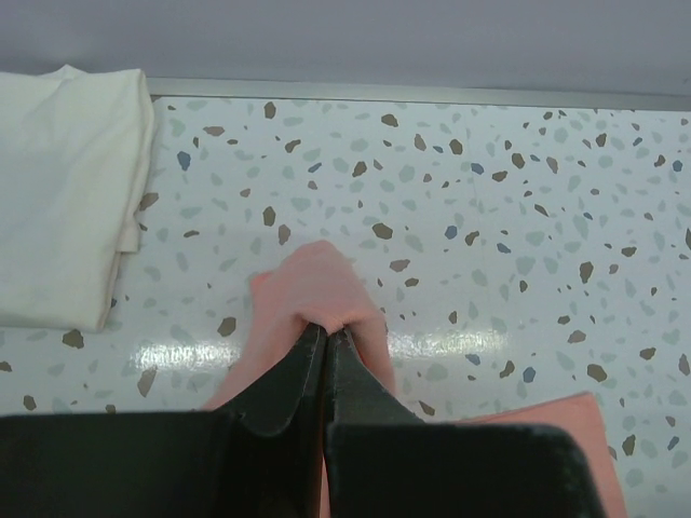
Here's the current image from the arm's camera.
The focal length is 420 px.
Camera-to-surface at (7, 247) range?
349 mm.
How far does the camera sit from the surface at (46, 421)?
33 mm.
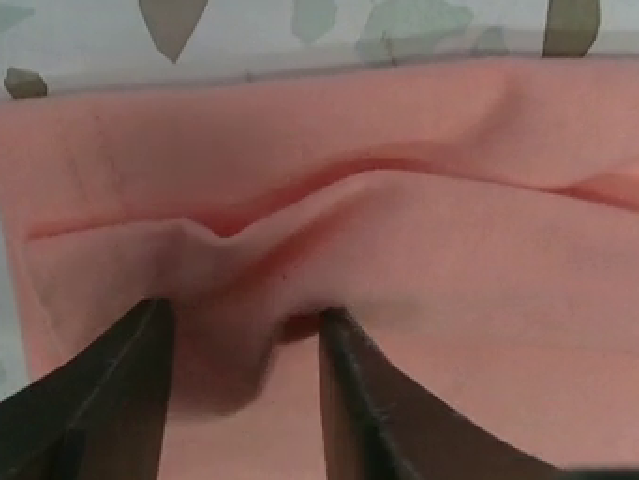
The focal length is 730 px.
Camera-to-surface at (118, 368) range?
103 mm.
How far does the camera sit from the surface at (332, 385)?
114 mm.
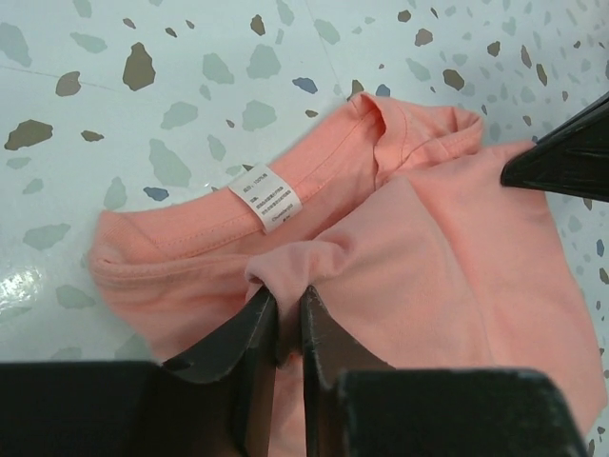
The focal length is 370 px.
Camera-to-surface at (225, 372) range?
63 mm.
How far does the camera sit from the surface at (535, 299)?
233 mm.
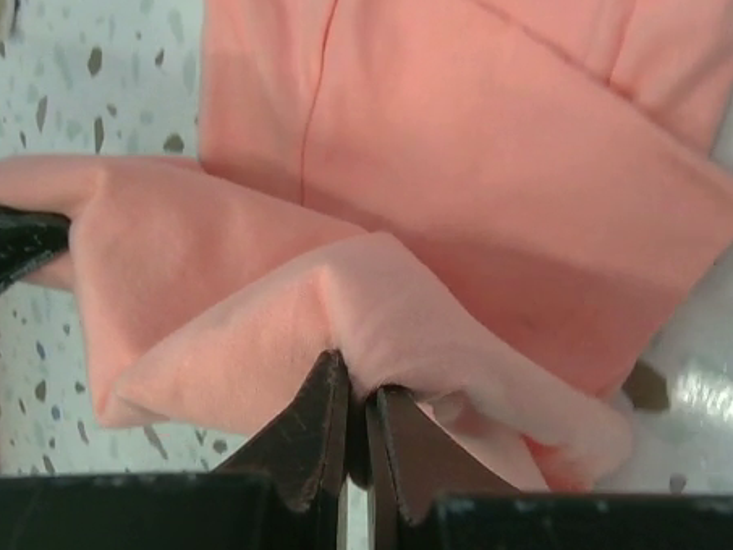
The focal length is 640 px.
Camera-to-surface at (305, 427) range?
95 mm.
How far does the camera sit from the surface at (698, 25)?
184 mm.
